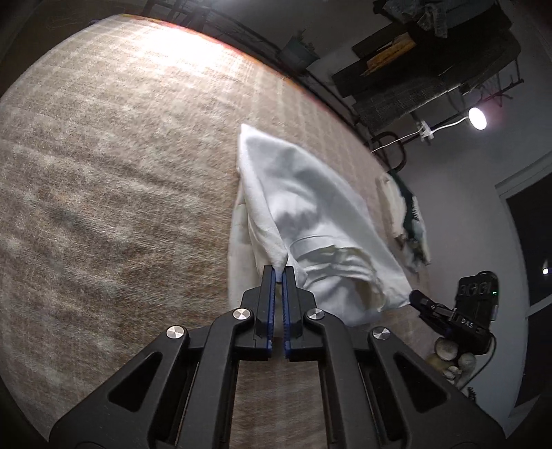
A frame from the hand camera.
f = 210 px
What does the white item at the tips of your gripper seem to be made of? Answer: It seems to be made of soft fabric.
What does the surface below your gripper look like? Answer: It is a broad brownish-beige surface with a woven, faintly checked pattern.
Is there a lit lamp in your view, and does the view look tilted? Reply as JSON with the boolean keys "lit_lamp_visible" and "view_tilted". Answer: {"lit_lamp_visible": true, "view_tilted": true}
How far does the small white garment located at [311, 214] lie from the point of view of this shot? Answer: The depth is 23.6 centimetres.
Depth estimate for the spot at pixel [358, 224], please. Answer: Roughly 25.8 centimetres.
